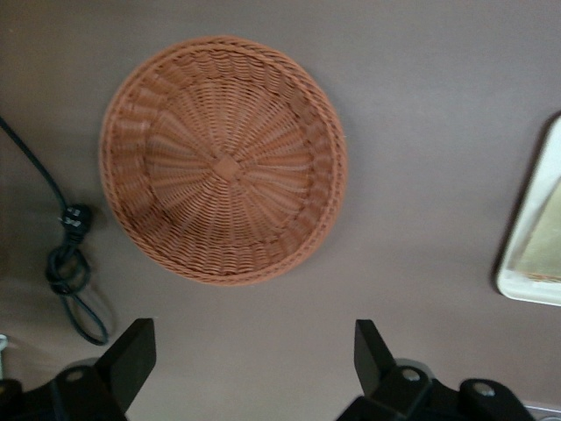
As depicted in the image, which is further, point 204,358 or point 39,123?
point 204,358

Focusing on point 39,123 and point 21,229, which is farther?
point 21,229

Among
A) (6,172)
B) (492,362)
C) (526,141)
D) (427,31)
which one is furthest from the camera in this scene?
(492,362)

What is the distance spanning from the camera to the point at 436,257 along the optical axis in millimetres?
481

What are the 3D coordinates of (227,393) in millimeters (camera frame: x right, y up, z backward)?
(-91, -293, -557)

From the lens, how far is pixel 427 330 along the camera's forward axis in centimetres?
51.4

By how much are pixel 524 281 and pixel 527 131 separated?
8.35 inches

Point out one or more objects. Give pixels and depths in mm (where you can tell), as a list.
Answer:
- tray (517, 256): 468 mm
- loose black cable (66, 263)

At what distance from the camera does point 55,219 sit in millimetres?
480

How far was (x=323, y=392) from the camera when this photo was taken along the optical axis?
0.551 meters

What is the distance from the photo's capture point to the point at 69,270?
0.496 meters

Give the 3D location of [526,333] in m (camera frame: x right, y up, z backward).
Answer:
(0.368, -0.179, -0.511)

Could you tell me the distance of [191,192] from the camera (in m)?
0.449

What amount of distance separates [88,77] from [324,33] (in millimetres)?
300

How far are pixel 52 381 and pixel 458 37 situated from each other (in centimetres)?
48.7

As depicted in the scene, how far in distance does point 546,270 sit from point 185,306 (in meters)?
0.521

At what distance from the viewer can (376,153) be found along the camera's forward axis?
0.442 metres

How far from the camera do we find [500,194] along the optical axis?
1.488 ft
